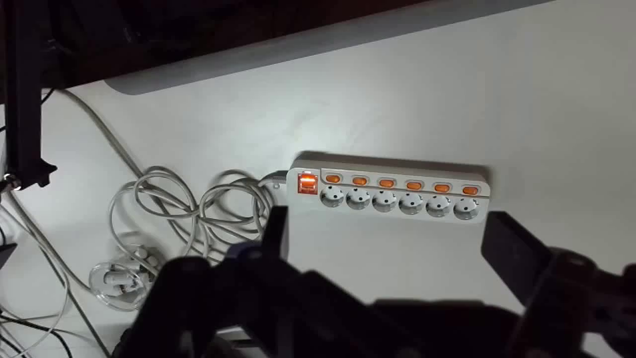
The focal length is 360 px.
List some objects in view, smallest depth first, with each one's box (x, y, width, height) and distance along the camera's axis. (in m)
1. clear plastic round object: [454, 198, 25, 22], 0.577 m
2. white power strip: [287, 153, 203, 71], 0.578 m
3. clear plastic round object: [426, 195, 25, 22], 0.582 m
4. clear plastic round object: [398, 193, 26, 22], 0.586 m
5. clear plastic round object: [346, 187, 25, 23], 0.599 m
6. clear plastic round object: [319, 185, 26, 22], 0.603 m
7. coiled white cable: [107, 166, 179, 109], 0.686 m
8. clear plastic round object: [89, 262, 60, 49], 0.715 m

